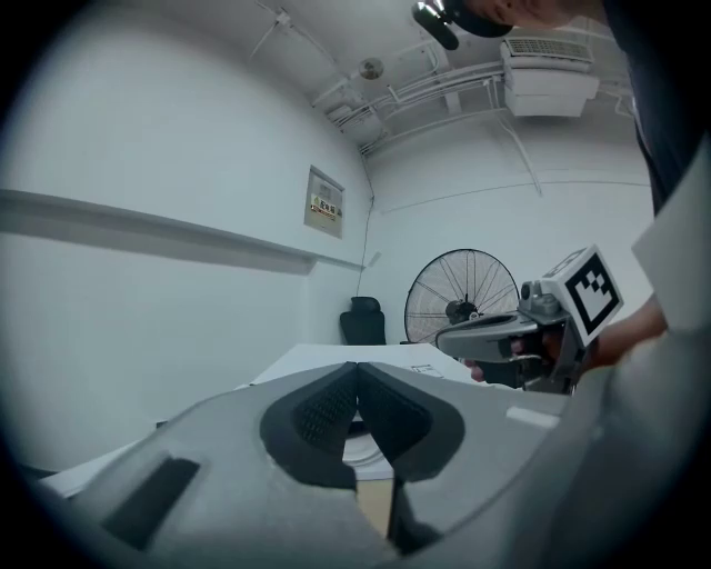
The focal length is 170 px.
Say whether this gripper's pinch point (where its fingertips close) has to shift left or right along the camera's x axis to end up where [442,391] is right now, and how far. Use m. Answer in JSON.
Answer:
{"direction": "right", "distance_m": 0.031}

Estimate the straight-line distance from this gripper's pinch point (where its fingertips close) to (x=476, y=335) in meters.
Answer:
0.105

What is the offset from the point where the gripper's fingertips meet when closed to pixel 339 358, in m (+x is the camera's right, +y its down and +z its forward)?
(-0.049, 0.133, 0.274)

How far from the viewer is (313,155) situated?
49.32 inches

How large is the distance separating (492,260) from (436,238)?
0.795m

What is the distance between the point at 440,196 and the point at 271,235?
162.2 centimetres

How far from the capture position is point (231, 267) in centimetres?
88.5

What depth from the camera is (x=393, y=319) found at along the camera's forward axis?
1.711 m

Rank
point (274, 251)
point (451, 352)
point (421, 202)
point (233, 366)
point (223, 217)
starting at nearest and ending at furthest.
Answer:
1. point (451, 352)
2. point (223, 217)
3. point (233, 366)
4. point (274, 251)
5. point (421, 202)

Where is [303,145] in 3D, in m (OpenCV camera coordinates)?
(-0.444, -1.156, 1.155)

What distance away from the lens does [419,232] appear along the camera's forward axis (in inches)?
64.53

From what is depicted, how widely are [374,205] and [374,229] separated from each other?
0.330 m

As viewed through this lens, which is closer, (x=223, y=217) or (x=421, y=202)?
(x=223, y=217)

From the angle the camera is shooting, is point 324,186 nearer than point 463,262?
No

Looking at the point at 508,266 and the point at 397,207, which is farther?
the point at 397,207

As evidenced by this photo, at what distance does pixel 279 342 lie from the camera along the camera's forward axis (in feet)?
3.729

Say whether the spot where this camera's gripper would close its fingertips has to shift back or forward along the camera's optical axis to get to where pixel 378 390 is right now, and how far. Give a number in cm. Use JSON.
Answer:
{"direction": "back", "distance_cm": 2.6}

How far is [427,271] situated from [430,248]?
2.519 feet

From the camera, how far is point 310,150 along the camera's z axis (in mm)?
1217

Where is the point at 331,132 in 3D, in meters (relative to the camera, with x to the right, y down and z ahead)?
(-0.268, -1.610, 1.454)

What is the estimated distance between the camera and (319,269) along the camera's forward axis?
4.513ft

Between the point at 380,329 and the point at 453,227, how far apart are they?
1.252 metres

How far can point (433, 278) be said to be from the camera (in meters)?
0.925

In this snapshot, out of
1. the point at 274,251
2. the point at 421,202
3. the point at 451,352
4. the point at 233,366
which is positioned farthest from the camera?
the point at 421,202

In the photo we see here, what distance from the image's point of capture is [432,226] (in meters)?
1.567

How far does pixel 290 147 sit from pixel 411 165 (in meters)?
1.385

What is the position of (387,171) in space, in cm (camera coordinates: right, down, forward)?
(38.9, -139.4, 189.0)
